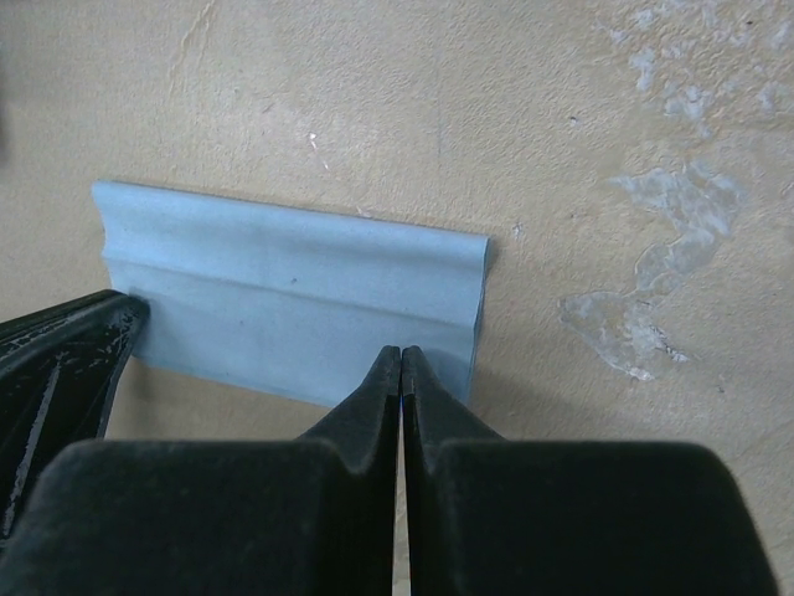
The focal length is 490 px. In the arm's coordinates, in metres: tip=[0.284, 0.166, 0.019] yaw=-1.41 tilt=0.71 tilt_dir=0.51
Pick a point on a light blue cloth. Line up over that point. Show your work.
Light blue cloth: at (271, 298)
Spot straight below the gripper: (408, 348)
Gap right in the picture: about -0.049 m
Gap up in the picture: about 0.013 m
Picture right, in the arm's axes = (cos(yaw), sin(yaw)) = (cos(-1.41), sin(-1.41)) = (0.160, -0.987)
Picture up, in the arm's axes = (-sin(yaw), cos(yaw)) = (0.987, 0.160)
Move = gap right * picture right + gap up * picture up = -0.049 * (0.160, -0.987) + 0.013 * (0.987, 0.160) = (0.005, 0.050) m
New position = tip + move = (0.284, 0.166) + (0.005, 0.050) = (0.289, 0.216) m
Distance to move = sqrt(0.005^2 + 0.050^2) = 0.050 m
Lined up before the move (within 0.02 m)? 0.050 >= 0.02, so no
